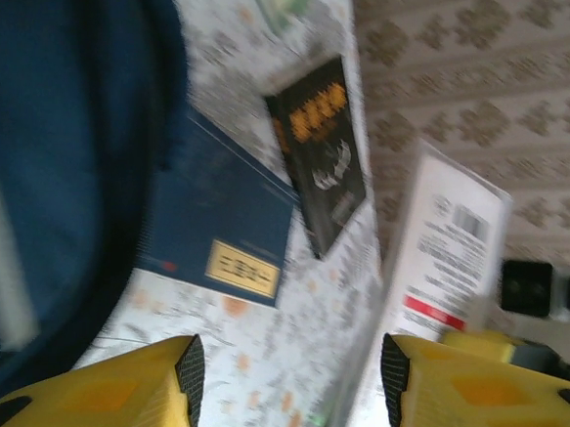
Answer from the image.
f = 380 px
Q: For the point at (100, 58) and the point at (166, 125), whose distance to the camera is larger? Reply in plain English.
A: The point at (166, 125) is further.
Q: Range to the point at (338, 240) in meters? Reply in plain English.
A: Roughly 0.528 meters.
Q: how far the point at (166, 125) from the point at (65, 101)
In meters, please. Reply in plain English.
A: About 0.059 meters apart.
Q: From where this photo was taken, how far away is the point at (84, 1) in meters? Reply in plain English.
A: Approximately 0.155 meters.
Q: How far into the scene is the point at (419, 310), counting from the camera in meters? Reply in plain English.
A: Its depth is about 0.217 meters.
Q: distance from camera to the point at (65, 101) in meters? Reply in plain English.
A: Looks like 0.149 meters.
